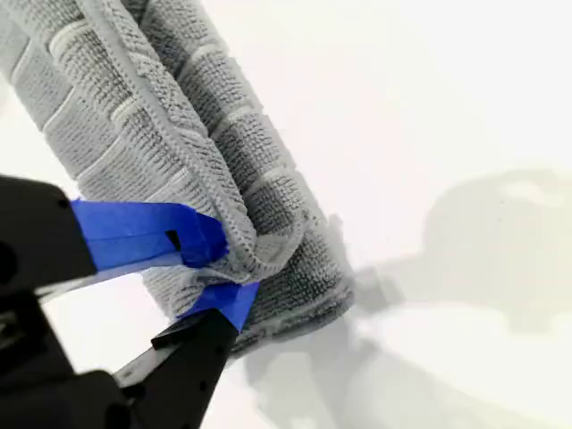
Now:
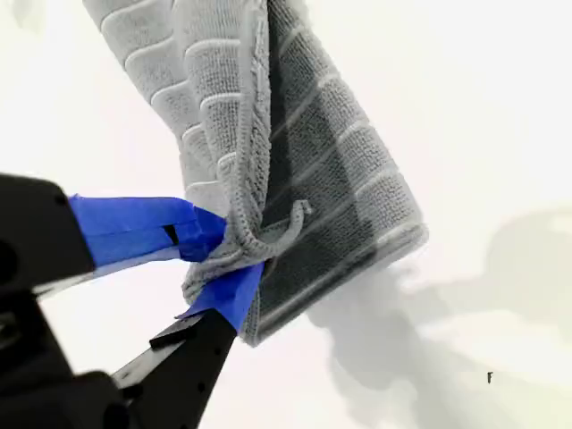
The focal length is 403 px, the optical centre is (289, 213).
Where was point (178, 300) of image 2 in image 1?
hidden
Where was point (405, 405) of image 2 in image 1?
out of view
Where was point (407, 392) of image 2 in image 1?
out of view
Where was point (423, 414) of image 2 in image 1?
out of view
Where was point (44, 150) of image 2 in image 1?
out of view
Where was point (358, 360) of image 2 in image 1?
out of view
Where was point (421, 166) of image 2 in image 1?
[401, 243]
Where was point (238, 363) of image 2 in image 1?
out of view
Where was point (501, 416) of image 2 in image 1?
out of view
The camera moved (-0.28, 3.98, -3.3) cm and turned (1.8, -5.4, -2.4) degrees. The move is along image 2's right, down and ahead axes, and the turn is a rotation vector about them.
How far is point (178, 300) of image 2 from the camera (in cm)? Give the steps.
Match in image 1: hidden, so can't triangulate
Estimated depth ≈ 24.7 cm
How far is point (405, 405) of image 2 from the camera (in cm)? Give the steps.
Match in image 1: out of view, so can't triangulate
Estimated depth ≈ 20.5 cm
